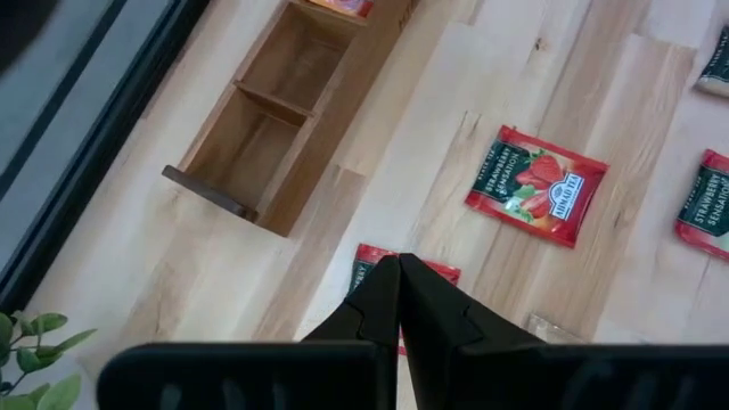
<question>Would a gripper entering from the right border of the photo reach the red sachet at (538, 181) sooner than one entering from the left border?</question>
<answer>Yes</answer>
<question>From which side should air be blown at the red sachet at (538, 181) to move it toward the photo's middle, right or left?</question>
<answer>Right</answer>
